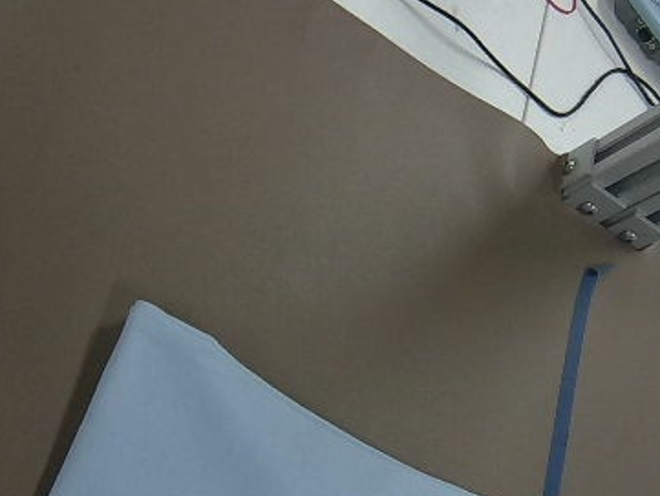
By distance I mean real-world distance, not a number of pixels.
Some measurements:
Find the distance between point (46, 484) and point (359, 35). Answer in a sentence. The direct distance between point (46, 484) and point (359, 35) works out to 0.267 m.
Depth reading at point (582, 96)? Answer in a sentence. Relative to the camera, point (582, 96) sits at a depth of 0.705 m.
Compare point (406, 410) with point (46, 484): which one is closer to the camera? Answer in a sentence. In this photo, of point (406, 410) and point (46, 484), the one closer to the camera is point (46, 484).
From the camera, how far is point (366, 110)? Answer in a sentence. Point (366, 110) lies at roughly 0.427 m from the camera.
